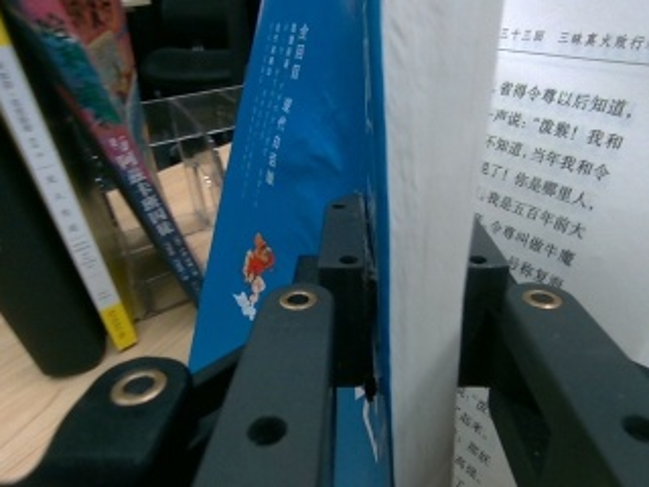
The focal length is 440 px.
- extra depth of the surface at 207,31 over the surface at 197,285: 184.4 centimetres
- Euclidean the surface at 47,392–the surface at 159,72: 187.5 centimetres
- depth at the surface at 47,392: 30.4 centimetres
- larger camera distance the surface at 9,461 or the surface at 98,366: the surface at 98,366
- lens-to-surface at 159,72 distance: 191.1 centimetres
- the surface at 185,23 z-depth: 215.5 centimetres
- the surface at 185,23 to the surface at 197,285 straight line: 220.1 centimetres
